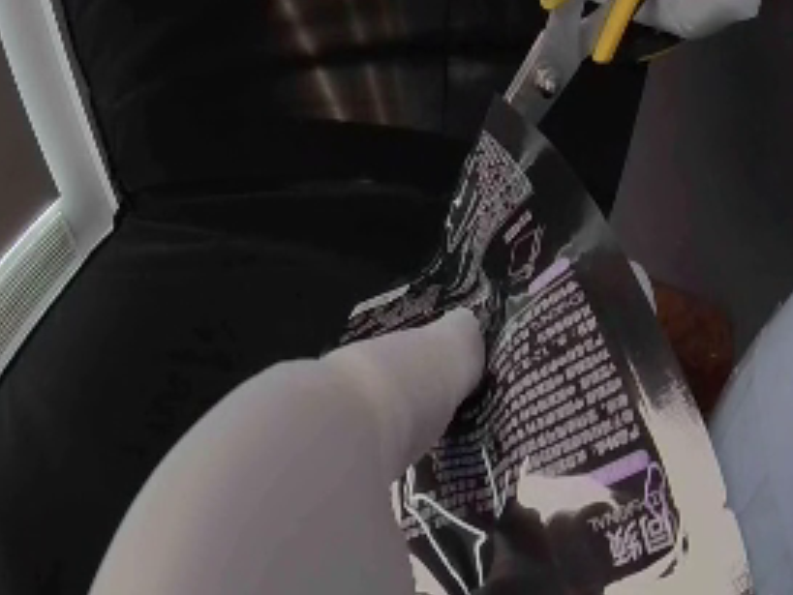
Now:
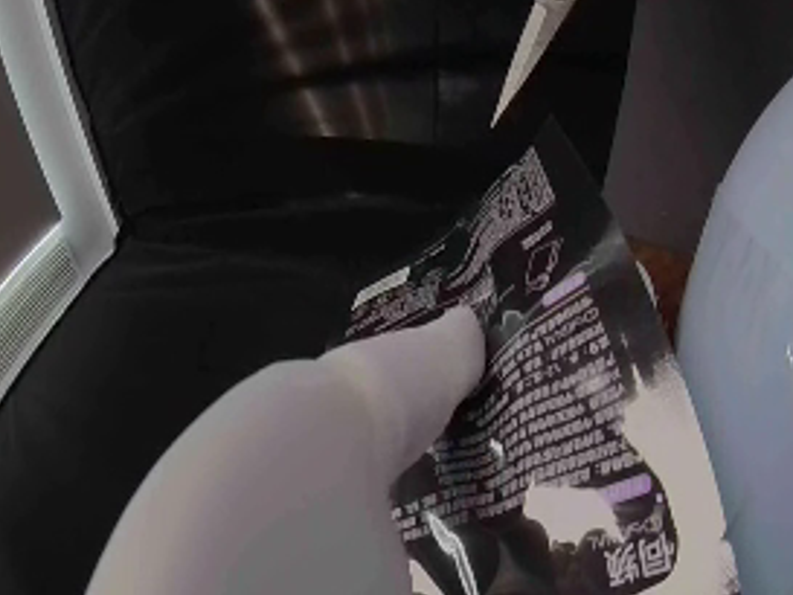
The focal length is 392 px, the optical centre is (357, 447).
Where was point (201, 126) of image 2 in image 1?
[204, 103]
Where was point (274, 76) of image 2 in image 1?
[284, 54]
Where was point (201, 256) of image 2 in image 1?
[202, 238]
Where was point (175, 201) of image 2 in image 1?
[177, 179]
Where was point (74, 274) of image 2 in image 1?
[71, 253]
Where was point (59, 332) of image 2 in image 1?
[56, 311]
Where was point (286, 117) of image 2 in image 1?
[295, 97]
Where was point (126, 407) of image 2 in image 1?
[121, 395]
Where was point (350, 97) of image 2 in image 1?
[363, 79]
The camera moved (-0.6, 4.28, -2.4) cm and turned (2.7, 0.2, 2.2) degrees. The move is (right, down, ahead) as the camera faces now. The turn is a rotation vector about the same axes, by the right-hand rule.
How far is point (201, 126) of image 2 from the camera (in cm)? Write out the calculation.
Match in image 1: (204, 103)
Lens distortion: too large to triangulate
Estimated depth ≈ 107.9 cm
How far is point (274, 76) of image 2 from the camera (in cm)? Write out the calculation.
Match in image 1: (284, 54)
Lens distortion: too large to triangulate
Estimated depth ≈ 95.2 cm
